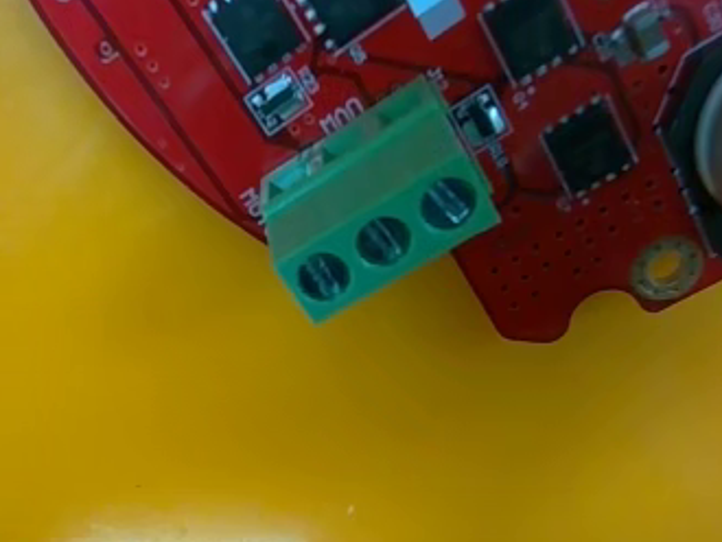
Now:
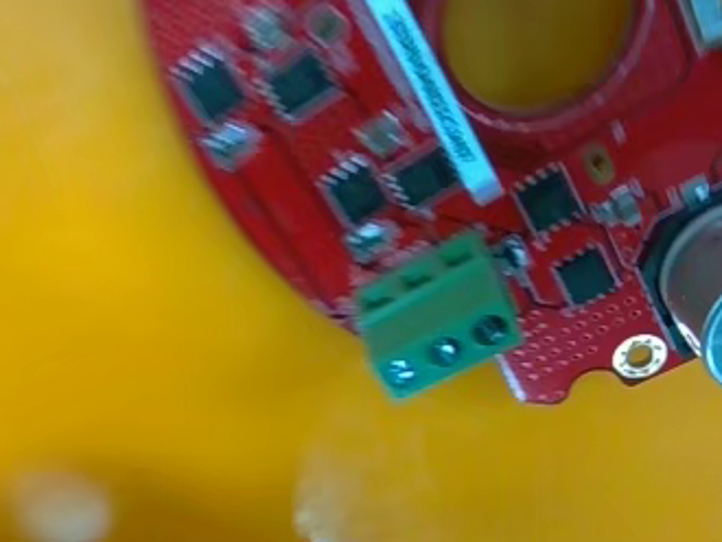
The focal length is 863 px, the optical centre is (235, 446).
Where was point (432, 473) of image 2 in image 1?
[387, 446]
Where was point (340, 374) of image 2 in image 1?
[253, 309]
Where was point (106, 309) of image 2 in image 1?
out of view
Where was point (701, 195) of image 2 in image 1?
out of view
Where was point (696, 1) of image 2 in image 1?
out of view
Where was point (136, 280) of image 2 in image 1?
out of view
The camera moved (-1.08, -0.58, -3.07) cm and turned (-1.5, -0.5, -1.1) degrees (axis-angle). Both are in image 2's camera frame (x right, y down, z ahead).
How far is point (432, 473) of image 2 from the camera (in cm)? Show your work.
Same point in image 1: (387, 446)
Lens distortion: small
Corrected for the turn = (387, 446) rotated by (1.5, 0.5, 1.1) degrees = (395, 426)
Disparity in y = 426 - 473 = -47 px
Pixels from centre = 426 - 446 = -20 px
Depth = (focal length * move down - pixels from centre * move ahead) / disparity = (863 * (-0.58) - (-20) * (-3.07)) / (-47) = (-500.54 - 61.4) / (-47) = -561.94 / (-47) = 12.0 cm
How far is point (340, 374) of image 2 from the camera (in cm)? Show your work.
Same point in image 1: (253, 309)
Lens distortion: small
Corrected for the turn = (253, 309) rotated by (1.5, 0.5, 1.1) degrees = (263, 286)
Disparity in y = 286 - 374 = -88 px
Pixels from centre = 286 - 446 = -160 px
Depth = (focal length * move down - pixels from centre * move ahead) / disparity = (863 * (-0.58) - (-160) * (-3.07)) / (-88) = (-500.54 - 491.2) / (-88) = -991.74 / (-88) = 11.3 cm
